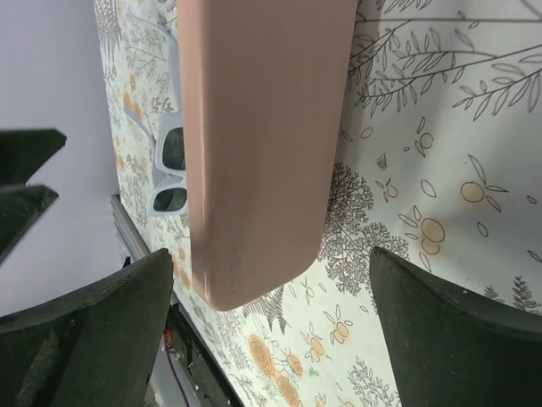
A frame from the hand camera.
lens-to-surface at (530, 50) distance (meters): 0.105
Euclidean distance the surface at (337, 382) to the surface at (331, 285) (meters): 0.073
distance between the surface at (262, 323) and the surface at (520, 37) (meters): 0.261
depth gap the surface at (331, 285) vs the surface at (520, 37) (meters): 0.104
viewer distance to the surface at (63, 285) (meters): 0.805
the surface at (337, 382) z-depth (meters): 0.229
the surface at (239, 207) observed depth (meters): 0.133
